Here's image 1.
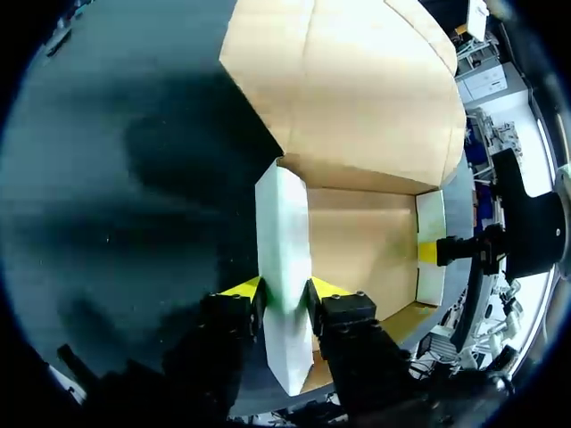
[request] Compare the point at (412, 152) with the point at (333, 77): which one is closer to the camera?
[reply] the point at (333, 77)
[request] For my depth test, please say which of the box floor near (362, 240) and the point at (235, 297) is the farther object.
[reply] the box floor near (362, 240)
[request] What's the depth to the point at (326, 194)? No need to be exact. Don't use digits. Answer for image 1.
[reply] one hundred thirty-five millimetres
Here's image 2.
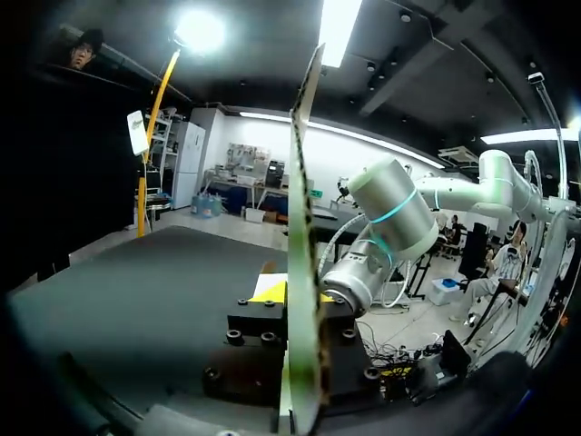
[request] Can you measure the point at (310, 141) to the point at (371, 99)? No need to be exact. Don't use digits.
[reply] two thousand five millimetres
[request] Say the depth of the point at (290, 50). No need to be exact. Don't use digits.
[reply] two thousand three hundred ninety-five millimetres
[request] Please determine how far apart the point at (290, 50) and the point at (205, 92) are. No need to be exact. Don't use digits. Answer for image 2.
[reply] two thousand nine hundred twelve millimetres
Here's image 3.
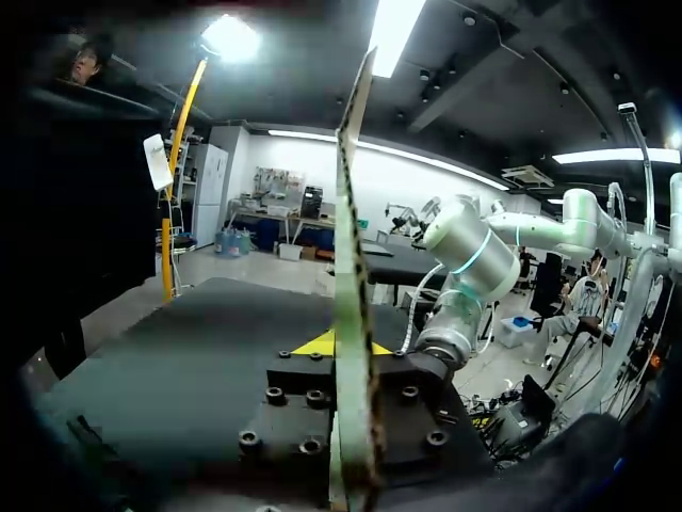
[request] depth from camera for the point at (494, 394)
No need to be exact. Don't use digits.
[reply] one thousand one hundred forty-two millimetres
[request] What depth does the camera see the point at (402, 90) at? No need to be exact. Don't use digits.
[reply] three thousand fifty-six millimetres
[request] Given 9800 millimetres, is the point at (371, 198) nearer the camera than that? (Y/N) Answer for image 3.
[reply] Y
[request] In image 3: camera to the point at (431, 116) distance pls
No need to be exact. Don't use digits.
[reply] three thousand two hundred sixteen millimetres
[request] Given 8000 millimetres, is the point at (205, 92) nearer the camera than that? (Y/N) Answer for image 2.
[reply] Y
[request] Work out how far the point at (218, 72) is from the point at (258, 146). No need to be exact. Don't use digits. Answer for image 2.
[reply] two thousand two hundred fifty millimetres
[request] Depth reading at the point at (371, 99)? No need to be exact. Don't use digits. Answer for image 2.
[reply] three thousand sixty-eight millimetres
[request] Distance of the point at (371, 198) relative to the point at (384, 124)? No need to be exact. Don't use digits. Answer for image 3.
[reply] one thousand seven hundred fourteen millimetres
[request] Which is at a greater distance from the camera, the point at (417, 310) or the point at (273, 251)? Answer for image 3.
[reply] the point at (273, 251)
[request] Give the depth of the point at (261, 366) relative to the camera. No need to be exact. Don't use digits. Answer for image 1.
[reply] one hundred seven millimetres
